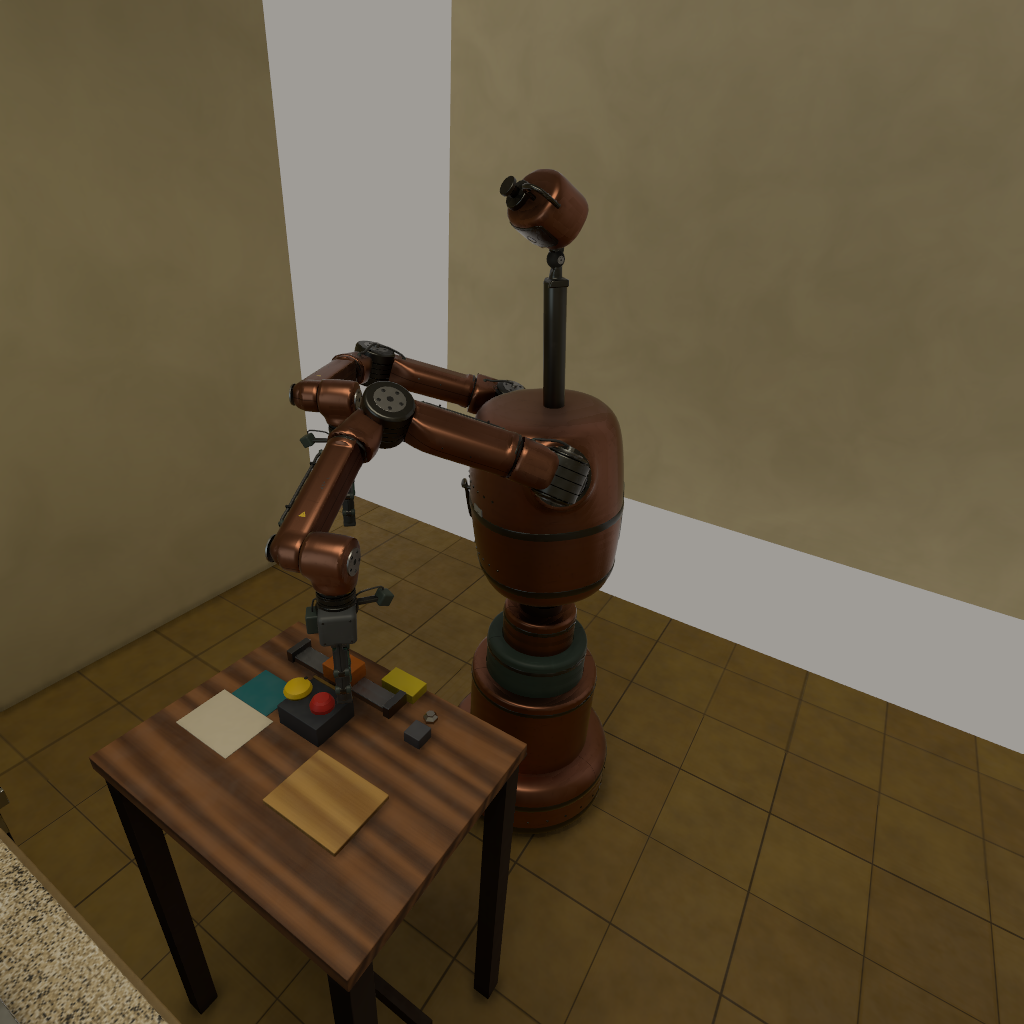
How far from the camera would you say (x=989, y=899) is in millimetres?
1773

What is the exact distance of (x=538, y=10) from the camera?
10.254 ft

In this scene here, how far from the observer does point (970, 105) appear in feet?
7.975

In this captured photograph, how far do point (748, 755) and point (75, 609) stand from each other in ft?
8.225

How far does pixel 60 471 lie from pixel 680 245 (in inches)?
115.71

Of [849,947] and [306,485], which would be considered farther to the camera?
[849,947]

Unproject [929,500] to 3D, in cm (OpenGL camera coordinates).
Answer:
(207.0, 5.7, -303.0)

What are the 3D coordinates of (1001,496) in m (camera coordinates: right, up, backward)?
(2.296, 0.073, -2.867)

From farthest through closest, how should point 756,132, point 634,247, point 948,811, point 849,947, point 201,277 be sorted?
point 634,247
point 756,132
point 201,277
point 948,811
point 849,947

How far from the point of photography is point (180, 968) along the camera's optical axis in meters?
1.341

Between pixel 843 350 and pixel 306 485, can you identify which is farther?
pixel 843 350

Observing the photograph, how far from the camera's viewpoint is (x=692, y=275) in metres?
3.216

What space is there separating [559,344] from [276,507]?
2022 mm

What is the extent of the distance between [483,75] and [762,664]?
340.4 cm

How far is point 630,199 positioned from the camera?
3236 millimetres

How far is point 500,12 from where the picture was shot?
3225 millimetres

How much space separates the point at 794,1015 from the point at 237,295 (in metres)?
2.904

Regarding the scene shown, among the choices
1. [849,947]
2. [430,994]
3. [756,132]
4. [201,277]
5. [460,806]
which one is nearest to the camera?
[460,806]

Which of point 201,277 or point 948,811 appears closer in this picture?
point 948,811

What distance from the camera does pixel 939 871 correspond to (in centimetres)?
183.9

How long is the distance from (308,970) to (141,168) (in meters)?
2.425

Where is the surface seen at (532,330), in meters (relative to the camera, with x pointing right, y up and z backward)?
(0.129, 1.138, -3.833)

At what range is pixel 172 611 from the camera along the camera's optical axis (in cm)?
261.2
